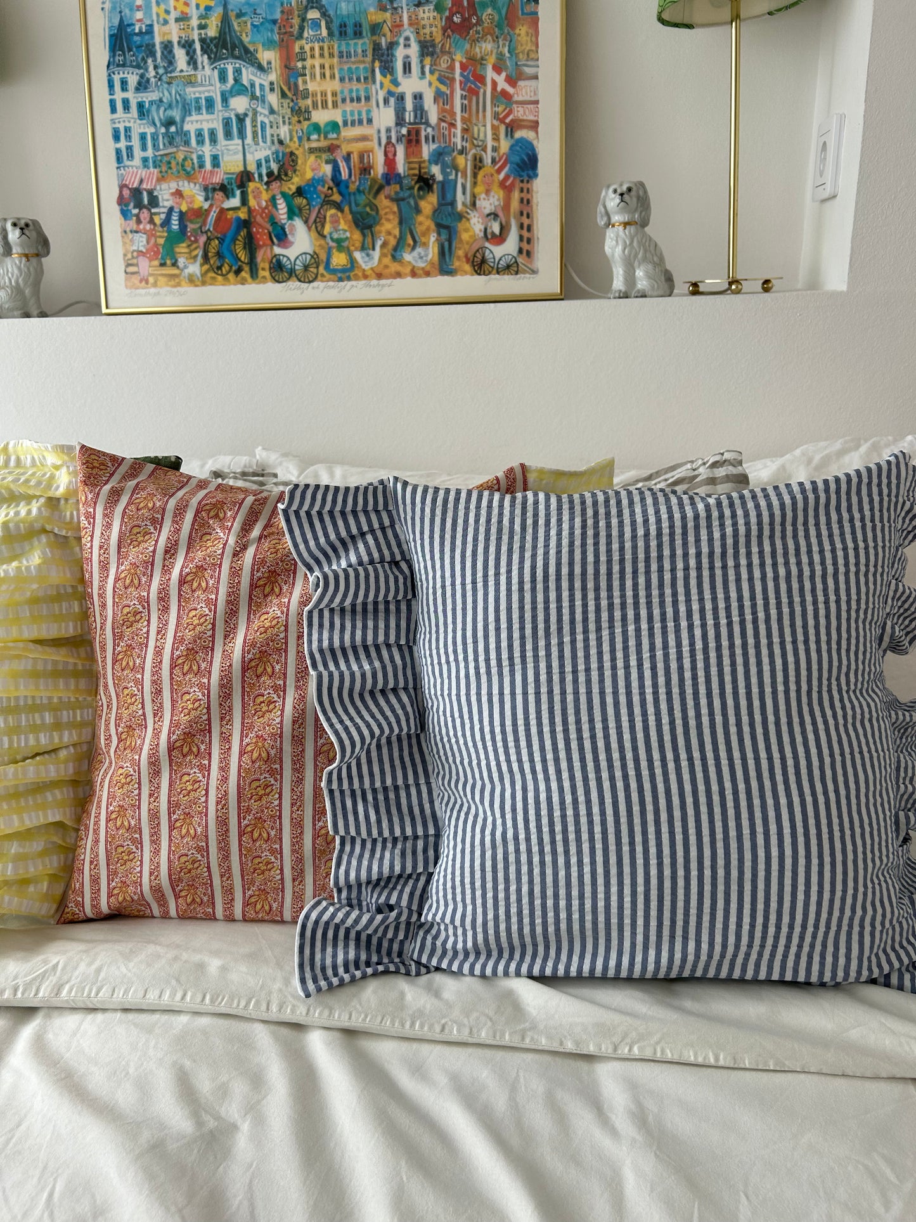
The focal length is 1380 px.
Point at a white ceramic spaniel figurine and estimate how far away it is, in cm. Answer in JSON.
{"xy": [632, 242], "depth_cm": 182.5}
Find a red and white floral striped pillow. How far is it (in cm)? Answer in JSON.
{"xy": [196, 704], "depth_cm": 142.2}
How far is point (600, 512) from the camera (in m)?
1.335
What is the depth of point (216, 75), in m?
1.924
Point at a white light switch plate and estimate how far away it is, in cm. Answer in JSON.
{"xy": [828, 156], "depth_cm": 183.6}
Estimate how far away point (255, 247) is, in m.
1.961
